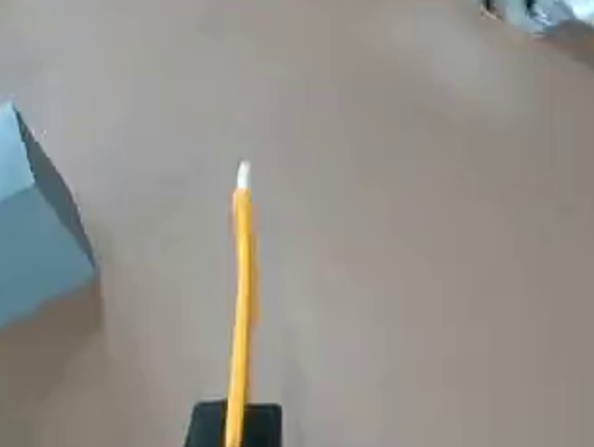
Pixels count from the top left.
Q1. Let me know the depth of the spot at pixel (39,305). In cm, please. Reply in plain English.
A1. Relative to the camera, the spot at pixel (39,305) sits at a depth of 43.3cm.

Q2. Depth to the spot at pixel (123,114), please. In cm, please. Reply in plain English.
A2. The spot at pixel (123,114) is at a depth of 54.3cm.

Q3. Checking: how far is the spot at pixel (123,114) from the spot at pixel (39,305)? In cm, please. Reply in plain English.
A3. Between the spot at pixel (123,114) and the spot at pixel (39,305), the distance is 17.1cm.

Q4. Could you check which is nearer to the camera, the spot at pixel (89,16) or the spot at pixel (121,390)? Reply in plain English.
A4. Between the spot at pixel (121,390) and the spot at pixel (89,16), the nearer to the camera turns out to be the spot at pixel (121,390).

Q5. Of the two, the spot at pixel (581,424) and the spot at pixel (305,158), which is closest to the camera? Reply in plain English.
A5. In the comparison between the spot at pixel (581,424) and the spot at pixel (305,158), the closer to the camera is the spot at pixel (581,424).

